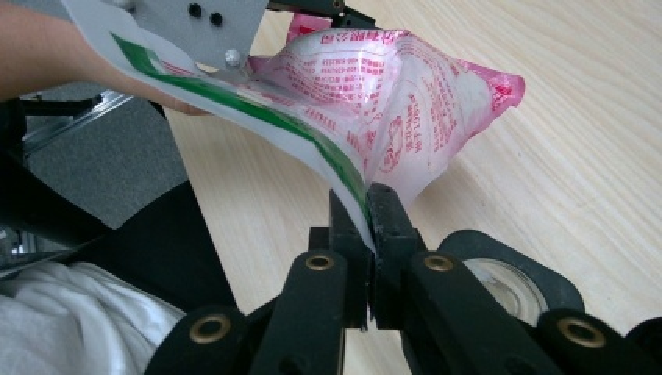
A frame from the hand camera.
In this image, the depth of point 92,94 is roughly 1238 millimetres.
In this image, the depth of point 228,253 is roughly 296 millimetres.
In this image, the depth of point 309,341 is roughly 51 millimetres.
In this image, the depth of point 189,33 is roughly 111 millimetres.
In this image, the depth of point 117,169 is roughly 1118 millimetres.
